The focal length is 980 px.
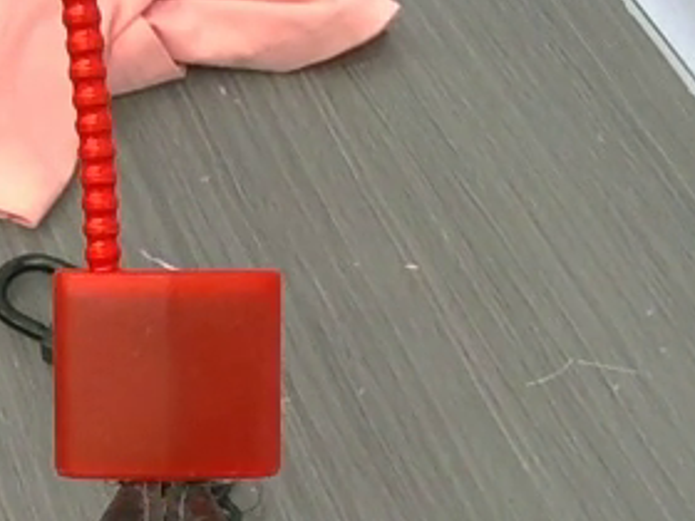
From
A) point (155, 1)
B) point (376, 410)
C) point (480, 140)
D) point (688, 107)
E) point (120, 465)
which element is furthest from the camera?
point (688, 107)

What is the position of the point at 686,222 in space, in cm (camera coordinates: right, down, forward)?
(17.5, -1.8, 55.4)

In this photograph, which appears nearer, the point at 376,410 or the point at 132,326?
the point at 132,326

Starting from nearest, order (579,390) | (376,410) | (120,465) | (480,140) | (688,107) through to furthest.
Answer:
(120,465)
(376,410)
(579,390)
(480,140)
(688,107)

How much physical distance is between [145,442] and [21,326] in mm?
305

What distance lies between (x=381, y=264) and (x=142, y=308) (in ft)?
1.184

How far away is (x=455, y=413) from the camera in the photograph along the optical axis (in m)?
0.458

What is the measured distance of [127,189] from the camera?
1.599 ft

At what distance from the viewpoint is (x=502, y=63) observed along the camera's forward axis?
59.2 cm

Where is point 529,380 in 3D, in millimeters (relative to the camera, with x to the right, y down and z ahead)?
(85, 58, 477)

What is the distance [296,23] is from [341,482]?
24.6 cm

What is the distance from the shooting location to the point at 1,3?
1.547 ft

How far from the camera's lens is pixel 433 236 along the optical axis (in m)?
0.512

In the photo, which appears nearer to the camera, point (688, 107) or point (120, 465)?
point (120, 465)

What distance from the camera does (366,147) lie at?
53.5cm

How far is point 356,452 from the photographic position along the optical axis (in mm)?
435

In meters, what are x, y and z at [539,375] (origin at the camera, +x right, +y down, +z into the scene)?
(0.090, 0.056, 0.480)

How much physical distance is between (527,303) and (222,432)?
14.94 inches

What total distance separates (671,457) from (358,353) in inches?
5.95

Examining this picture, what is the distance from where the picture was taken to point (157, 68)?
0.513 meters

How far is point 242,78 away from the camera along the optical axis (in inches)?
21.40

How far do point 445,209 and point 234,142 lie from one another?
0.114 m
